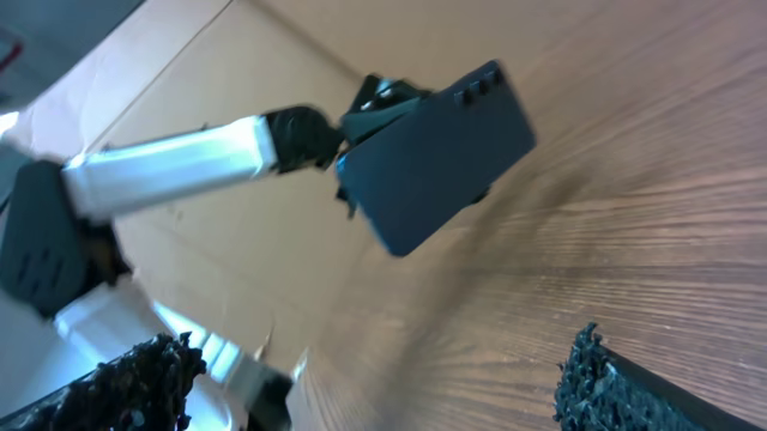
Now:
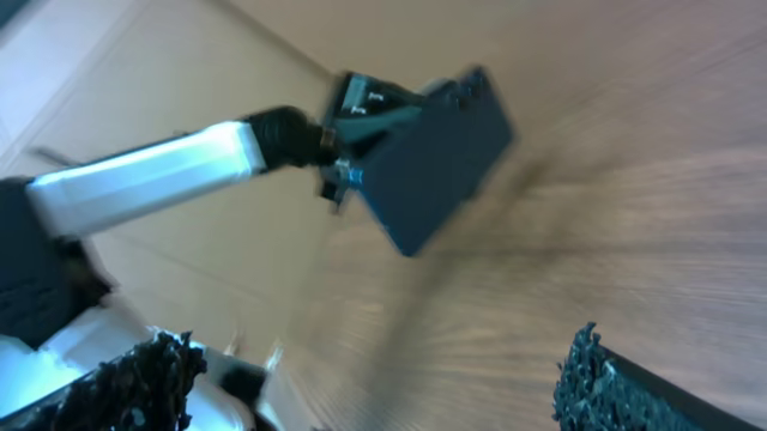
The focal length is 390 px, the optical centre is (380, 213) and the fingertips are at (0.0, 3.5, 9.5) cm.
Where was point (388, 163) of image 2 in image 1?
[376, 153]
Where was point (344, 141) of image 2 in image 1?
[350, 136]
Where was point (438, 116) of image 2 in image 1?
[438, 109]
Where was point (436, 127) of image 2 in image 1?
[437, 121]
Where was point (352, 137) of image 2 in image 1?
[358, 132]
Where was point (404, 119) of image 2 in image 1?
[404, 111]
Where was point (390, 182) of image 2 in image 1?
[377, 174]
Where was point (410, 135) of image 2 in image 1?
[404, 126]
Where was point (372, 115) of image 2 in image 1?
[377, 110]
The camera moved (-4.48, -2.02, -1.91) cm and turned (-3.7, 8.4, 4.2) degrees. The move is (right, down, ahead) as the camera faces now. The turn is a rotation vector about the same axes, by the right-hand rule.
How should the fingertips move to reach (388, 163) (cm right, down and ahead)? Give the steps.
Same point in image 1: (376, 153)
Lens distortion: small
With the camera's turn undone = (376, 153) rotated by (3.7, -8.4, -4.2) degrees = (312, 129)
Shift in x = 312 - 388 = -76 px
Pixels from centre = 312 - 380 = -68 px
Depth = (focal length * move right - pixels from centre * move ahead) / shift = (390 * (-4.48) - (-68) * (-1.91)) / (-76) = (-1747.2 - 129.88) / (-76) = -1877.08 / (-76) = 24.7 cm
Right of the camera = (x - centre x) * depth / focal length = (388 - 380) * 24.7 / 390 = 0.5 cm
Down from the camera = (y - centre y) * depth / focal length = (163 - 213) * 24.7 / 390 = -3.2 cm
From the fingertips = (right, down, depth) - fingertips = (0.5, -3.2, 24.7) - (0.0, 3.5, 9.5) = (0.5, -6.7, 15.2) cm
Between the fingers? no
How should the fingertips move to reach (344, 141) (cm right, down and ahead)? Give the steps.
Same point in image 1: (350, 136)
Lens distortion: small
With the camera's turn undone = (350, 136) rotated by (3.7, -8.4, -4.2) degrees = (284, 112)
Shift in x = 284 - 344 = -60 px
Pixels from centre = 284 - 380 = -96 px
Depth = (focal length * move right - pixels from centre * move ahead) / shift = (390 * (-4.48) - (-96) * (-1.91)) / (-60) = (-1747.2 - 183.36) / (-60) = -1930.56 / (-60) = 32.2 cm
Right of the camera = (x - centre x) * depth / focal length = (344 - 380) * 32.2 / 390 = -3.0 cm
Down from the camera = (y - centre y) * depth / focal length = (141 - 213) * 32.2 / 390 = -5.9 cm
From the fingertips = (right, down, depth) - fingertips = (-3.0, -5.9, 32.2) - (0.0, 3.5, 9.5) = (-3.0, -9.4, 22.7) cm
Between the fingers? no
